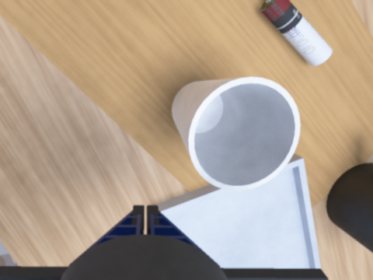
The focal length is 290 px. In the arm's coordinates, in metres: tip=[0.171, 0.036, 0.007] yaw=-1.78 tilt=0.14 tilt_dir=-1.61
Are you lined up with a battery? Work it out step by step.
Battery: pixel (297, 30)
Spot straight below the gripper: (131, 158)
Gap right in the picture ≈ 0.123 m
Gap up in the picture ≈ 0.105 m
Picture right, in the arm's axes = (cos(yaw), sin(yaw)) = (cos(-1.78), sin(-1.78)) = (-0.208, -0.978)
Picture up, in the arm's axes = (-sin(yaw), cos(yaw)) = (0.978, -0.208)
Move = gap right · picture right + gap up · picture up = 0.123 · (-0.208, -0.978) + 0.105 · (0.978, -0.208) = (0.077, -0.142) m
New position = tip + move = (0.171, 0.036) + (0.077, -0.142) = (0.248, -0.106) m
Length of the move = √(0.077² + (-0.142)²) = 0.162 m
Lined up (within 0.02 m)? 0.162 ≥ 0.02, so no
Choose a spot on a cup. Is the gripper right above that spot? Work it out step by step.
Cup: pixel (237, 130)
Spot straight below the gripper: (131, 158)
Gap right in the picture ≈ 0.077 m
Gap up in the picture ≈ 0.033 m
Picture right, in the arm's axes = (cos(yaw), sin(yaw)) = (cos(-1.78), sin(-1.78)) = (-0.208, -0.978)
Picture up, in the arm's axes = (-sin(yaw), cos(yaw)) = (0.978, -0.208)
Move = gap right · picture right + gap up · picture up = 0.077 · (-0.208, -0.978) + 0.033 · (0.978, -0.208) = (0.016, -0.082) m
New position = tip + move = (0.171, 0.036) + (0.016, -0.082) = (0.187, -0.046) m
Length of the move = √(0.016² + (-0.082)²) = 0.084 m
Lined up (within 0.02 m)? 0.084 ≥ 0.02, so no
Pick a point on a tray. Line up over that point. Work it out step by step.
Tray: pixel (251, 222)
Spot straight below the gripper: (131, 158)
Gap right in the picture ≈ 0.117 m
Gap up in the picture ≈ -0.068 m
Picture right, in the arm's axes = (cos(yaw), sin(yaw)) = (cos(-1.78), sin(-1.78)) = (-0.208, -0.978)
Picture up, in the arm's axes = (-sin(yaw), cos(yaw)) = (0.978, -0.208)
Move = gap right · picture right + gap up · picture up = 0.117 · (-0.208, -0.978) + (-0.068) · (0.978, -0.208) = (-0.091, -0.100) m
New position = tip + move = (0.171, 0.036) + (-0.091, -0.100) = (0.080, -0.064) m
Length of the move = √((-0.091)² + (-0.100)²) = 0.135 m
Lined up before moving (within 0.02 m)? 0.135 ≥ 0.02, so no
